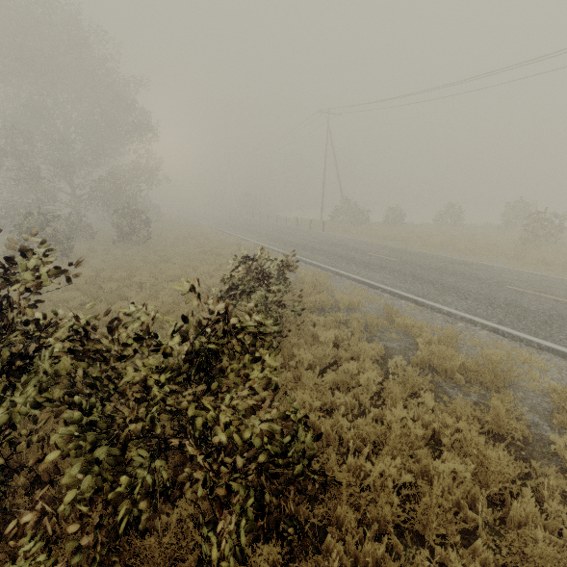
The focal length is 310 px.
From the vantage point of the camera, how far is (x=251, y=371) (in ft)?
11.2

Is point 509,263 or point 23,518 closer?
point 23,518

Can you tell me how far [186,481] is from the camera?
13.7ft

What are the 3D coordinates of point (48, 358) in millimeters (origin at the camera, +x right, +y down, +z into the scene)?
(-2381, 759, 3066)

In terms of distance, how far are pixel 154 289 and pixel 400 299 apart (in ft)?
31.1

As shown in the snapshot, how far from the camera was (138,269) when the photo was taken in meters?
16.2

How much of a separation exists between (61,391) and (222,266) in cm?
1352

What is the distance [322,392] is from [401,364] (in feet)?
6.64

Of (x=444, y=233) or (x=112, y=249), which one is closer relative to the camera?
(x=112, y=249)

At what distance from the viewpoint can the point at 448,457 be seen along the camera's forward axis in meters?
4.59

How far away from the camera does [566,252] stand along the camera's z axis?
17537 mm

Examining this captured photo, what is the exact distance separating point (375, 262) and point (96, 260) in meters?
14.8

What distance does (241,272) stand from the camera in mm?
7297

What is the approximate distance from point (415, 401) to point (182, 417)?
14.2 feet

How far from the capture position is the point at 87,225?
2438cm

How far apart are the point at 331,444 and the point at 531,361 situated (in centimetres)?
540

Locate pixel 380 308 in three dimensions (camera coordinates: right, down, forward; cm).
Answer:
(330, 85, 1056)

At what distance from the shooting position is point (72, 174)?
25.2 metres

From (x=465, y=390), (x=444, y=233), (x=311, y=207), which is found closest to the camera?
(x=465, y=390)

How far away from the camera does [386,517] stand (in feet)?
12.4

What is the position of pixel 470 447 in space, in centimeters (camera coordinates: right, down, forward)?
(267, 234, 448)

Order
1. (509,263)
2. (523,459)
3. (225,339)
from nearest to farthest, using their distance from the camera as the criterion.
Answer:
(225,339)
(523,459)
(509,263)

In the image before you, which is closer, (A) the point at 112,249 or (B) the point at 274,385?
(B) the point at 274,385
